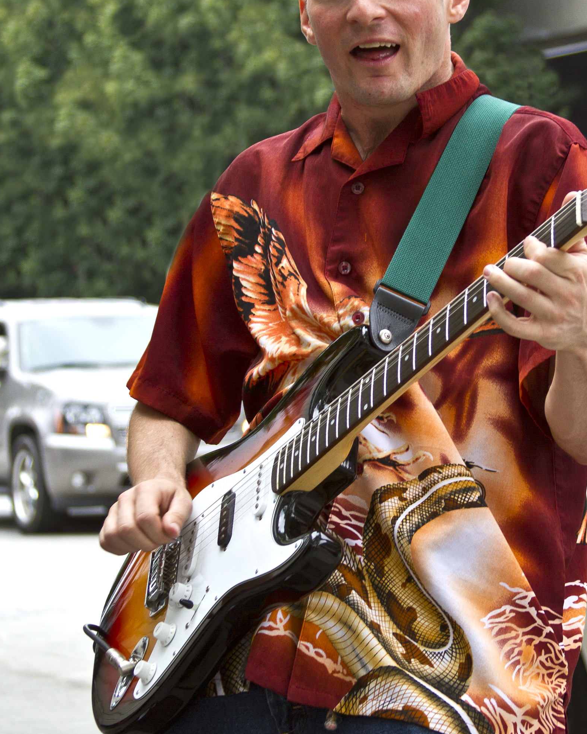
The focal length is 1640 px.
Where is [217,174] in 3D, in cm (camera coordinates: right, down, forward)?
(-122, -307, 2606)

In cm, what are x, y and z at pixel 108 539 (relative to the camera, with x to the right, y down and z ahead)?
(-26, 24, 231)

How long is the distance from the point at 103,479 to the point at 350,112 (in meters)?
10.9

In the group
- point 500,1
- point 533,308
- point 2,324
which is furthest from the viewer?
point 500,1

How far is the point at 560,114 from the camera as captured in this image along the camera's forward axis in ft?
8.32

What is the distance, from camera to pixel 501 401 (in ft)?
6.66

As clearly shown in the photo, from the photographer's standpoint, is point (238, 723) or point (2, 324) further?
point (2, 324)

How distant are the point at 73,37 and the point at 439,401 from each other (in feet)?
99.1

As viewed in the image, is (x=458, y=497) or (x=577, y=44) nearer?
(x=458, y=497)

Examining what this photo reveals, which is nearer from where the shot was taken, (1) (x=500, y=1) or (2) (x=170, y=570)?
(2) (x=170, y=570)

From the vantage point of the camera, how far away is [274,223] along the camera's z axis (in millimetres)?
2321

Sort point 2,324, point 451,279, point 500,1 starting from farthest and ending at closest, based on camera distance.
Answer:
point 500,1, point 2,324, point 451,279

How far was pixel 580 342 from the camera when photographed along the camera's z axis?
1798mm

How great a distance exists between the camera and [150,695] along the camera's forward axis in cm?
220

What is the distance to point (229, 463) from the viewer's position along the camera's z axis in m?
2.33

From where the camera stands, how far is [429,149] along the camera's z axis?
2.17 m

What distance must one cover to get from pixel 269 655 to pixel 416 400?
38cm

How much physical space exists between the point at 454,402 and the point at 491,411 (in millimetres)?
49

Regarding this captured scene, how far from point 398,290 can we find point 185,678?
0.59 m

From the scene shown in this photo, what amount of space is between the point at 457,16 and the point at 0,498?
16.3m

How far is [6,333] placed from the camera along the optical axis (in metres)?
14.4

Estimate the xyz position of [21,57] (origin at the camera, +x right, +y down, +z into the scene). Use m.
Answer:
(-5.18, -5.91, 31.31)

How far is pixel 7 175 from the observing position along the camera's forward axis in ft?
107
